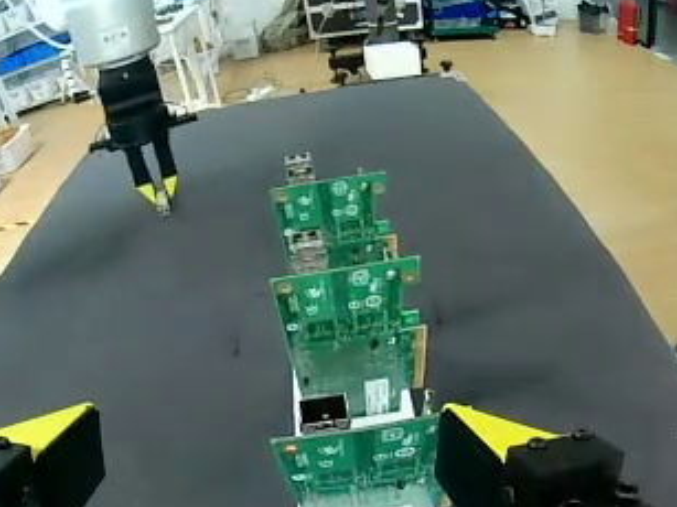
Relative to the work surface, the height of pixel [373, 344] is 9 cm.
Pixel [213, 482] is 0 cm above the work surface.
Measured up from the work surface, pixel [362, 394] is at 5 cm.
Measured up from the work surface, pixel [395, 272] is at 14 cm.
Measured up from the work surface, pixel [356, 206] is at 13 cm.
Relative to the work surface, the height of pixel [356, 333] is 10 cm.
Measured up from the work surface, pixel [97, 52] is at 21 cm.
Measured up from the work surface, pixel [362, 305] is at 12 cm.
